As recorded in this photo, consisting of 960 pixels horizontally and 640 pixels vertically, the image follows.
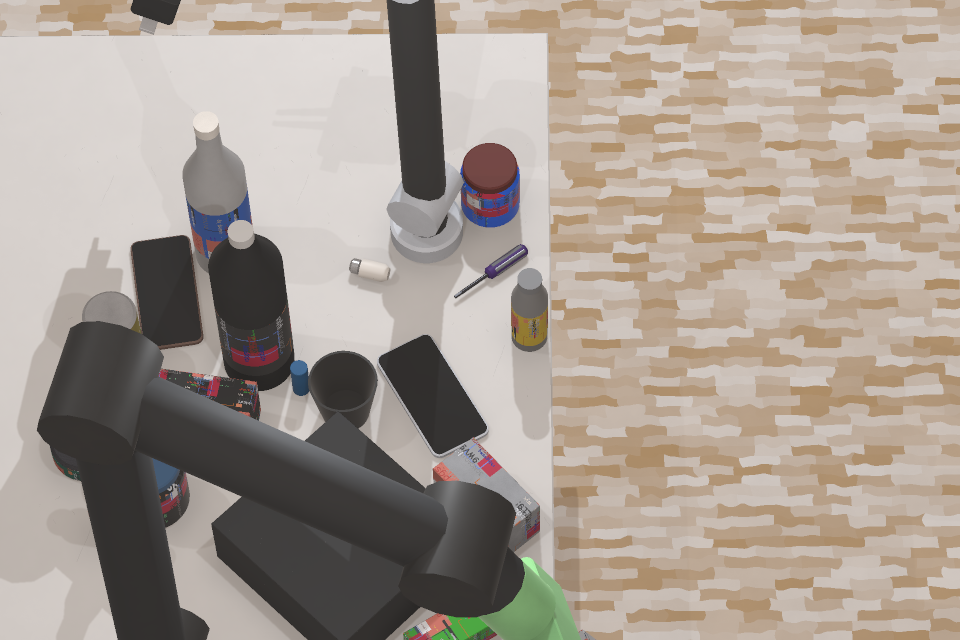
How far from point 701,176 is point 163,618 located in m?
1.682

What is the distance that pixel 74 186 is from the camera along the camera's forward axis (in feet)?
13.640

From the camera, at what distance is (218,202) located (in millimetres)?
3933

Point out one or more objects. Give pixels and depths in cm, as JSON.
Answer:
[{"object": "phone", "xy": [432, 395], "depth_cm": 399.5}, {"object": "plug", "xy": [370, 269], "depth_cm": 406.7}]

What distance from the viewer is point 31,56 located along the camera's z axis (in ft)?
13.962

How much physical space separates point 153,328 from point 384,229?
1.050 feet

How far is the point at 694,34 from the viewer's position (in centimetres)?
510.6

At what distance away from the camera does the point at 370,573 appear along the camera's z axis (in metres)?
3.787

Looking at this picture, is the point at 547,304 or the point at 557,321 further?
the point at 557,321

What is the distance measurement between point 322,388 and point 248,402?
4.18 inches

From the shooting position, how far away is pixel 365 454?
3.863 m

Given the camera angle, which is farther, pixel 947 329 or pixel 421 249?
pixel 947 329

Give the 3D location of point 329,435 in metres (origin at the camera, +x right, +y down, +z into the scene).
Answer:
(-0.179, 0.137, 3.876)

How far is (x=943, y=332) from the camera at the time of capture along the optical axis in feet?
15.882

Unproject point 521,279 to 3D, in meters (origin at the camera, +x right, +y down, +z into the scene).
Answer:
(0.050, -0.049, 3.920)

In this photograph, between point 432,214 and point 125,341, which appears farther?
point 432,214

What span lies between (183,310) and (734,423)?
104.1 centimetres

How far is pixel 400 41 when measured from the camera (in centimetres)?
370.6
